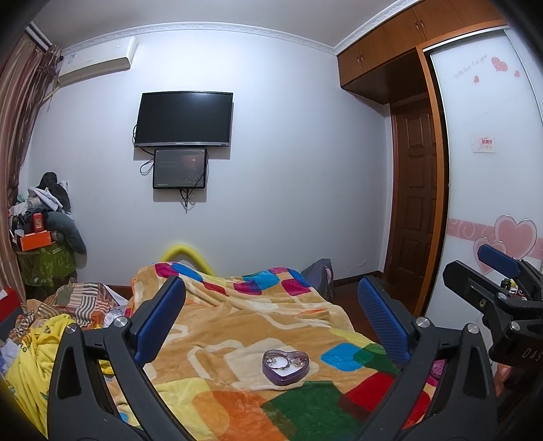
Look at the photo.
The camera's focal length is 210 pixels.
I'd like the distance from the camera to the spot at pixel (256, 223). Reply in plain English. Relative to the camera, the spot at pixel (256, 223) sits at a depth of 1663mm.
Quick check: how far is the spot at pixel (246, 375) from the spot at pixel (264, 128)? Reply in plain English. The distance of the spot at pixel (246, 375) from the spot at pixel (264, 128) is about 1621mm.
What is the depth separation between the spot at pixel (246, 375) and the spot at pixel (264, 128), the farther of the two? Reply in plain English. Along the optical axis, the spot at pixel (264, 128) is offset behind the spot at pixel (246, 375) by 1224mm.
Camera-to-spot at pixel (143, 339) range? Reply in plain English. Measured from the camera, the spot at pixel (143, 339) is 62mm away.
